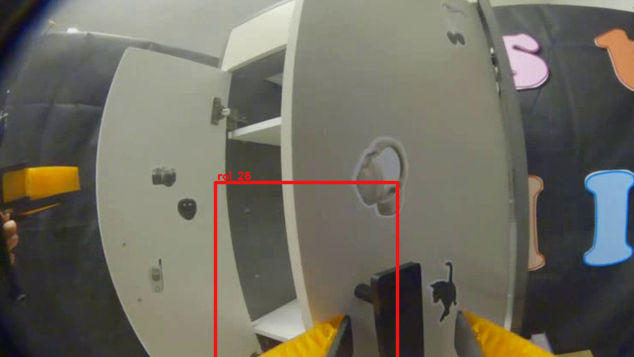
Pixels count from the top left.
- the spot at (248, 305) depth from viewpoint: 0.541 meters
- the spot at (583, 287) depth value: 0.444 meters
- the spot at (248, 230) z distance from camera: 0.590 meters
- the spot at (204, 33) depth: 0.540 meters
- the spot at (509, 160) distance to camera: 0.267 meters
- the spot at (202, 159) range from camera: 0.502 meters
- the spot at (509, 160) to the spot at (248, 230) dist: 0.522 meters
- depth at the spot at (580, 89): 0.482 meters
